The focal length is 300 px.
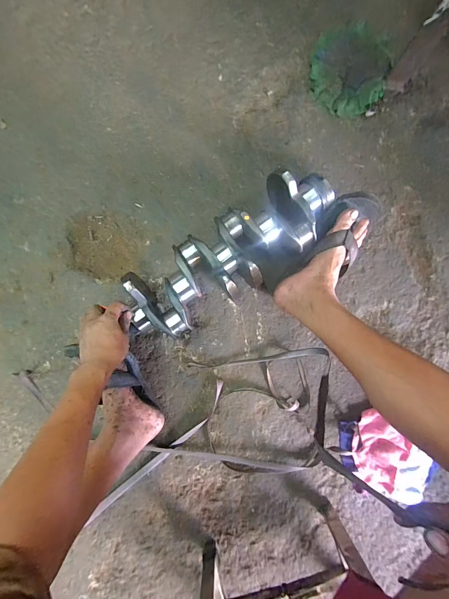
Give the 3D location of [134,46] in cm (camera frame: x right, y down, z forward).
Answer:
(-21.4, -60.2, 71.2)

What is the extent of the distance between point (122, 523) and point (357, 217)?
81.0cm

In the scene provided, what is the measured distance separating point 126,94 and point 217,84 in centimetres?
21.8

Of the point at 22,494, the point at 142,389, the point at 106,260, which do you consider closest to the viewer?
the point at 22,494

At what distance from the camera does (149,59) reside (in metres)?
0.709

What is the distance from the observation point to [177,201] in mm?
690

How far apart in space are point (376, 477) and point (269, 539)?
268mm

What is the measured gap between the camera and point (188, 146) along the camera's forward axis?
0.703 metres

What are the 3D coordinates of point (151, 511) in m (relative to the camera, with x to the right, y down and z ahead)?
(-0.160, 0.460, 0.640)

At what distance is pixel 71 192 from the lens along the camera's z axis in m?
0.684

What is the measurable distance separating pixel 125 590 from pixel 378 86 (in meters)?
1.238

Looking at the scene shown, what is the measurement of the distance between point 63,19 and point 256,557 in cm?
131.6

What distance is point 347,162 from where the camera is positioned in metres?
0.701

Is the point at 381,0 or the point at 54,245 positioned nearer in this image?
the point at 54,245

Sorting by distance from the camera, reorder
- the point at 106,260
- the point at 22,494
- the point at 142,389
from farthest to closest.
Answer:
the point at 106,260
the point at 142,389
the point at 22,494

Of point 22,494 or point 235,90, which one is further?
point 235,90

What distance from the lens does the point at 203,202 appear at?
69.5 centimetres

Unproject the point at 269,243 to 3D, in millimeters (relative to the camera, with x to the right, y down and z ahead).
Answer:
(89, -111, 588)

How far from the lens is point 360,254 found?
2.248 feet

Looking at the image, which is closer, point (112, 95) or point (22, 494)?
point (22, 494)

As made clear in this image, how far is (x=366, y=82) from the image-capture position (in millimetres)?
674

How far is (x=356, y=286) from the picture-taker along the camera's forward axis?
678 mm

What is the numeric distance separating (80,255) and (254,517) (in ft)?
2.292
